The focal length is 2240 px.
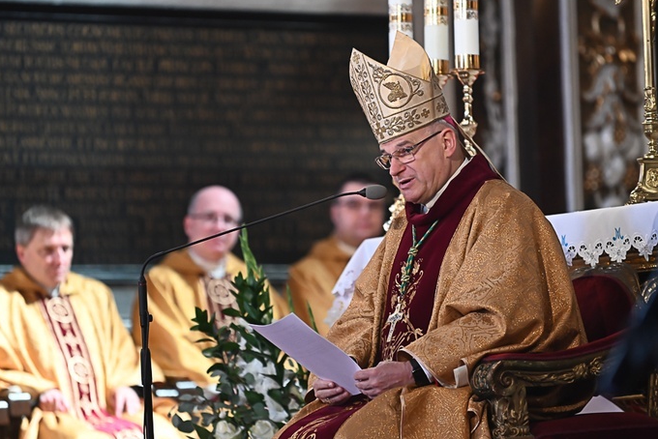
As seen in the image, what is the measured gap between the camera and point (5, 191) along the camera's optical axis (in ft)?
49.3

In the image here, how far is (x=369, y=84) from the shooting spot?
7.33 metres

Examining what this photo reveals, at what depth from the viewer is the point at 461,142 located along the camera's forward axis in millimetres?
7117

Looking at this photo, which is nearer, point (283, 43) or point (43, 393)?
point (43, 393)

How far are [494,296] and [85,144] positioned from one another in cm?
947

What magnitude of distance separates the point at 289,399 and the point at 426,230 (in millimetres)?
1359

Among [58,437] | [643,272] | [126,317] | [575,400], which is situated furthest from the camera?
[126,317]

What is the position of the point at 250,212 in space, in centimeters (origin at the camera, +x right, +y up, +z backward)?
(-56, 5, -1584)

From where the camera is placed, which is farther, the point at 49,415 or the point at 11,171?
the point at 11,171

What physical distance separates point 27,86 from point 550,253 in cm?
929

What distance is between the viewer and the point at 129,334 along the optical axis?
14.3 m

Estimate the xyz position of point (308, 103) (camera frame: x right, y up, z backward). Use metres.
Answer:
(-0.15, 0.84, -16.33)

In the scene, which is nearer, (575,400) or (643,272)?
(575,400)

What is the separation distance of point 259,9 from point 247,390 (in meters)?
7.79

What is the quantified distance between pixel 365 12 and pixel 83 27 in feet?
6.82

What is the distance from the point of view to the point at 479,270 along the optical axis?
6.42 m

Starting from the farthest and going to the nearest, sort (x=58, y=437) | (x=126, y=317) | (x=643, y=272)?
(x=126, y=317) → (x=58, y=437) → (x=643, y=272)

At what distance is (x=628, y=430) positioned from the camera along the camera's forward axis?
5981 mm

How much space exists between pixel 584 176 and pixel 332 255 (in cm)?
188

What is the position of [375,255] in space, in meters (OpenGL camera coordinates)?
(0.16, -0.12, -7.59)

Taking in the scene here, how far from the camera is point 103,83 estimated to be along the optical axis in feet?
51.1

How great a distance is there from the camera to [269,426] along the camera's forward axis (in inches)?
324

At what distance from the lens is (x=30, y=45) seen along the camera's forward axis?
50.3 feet
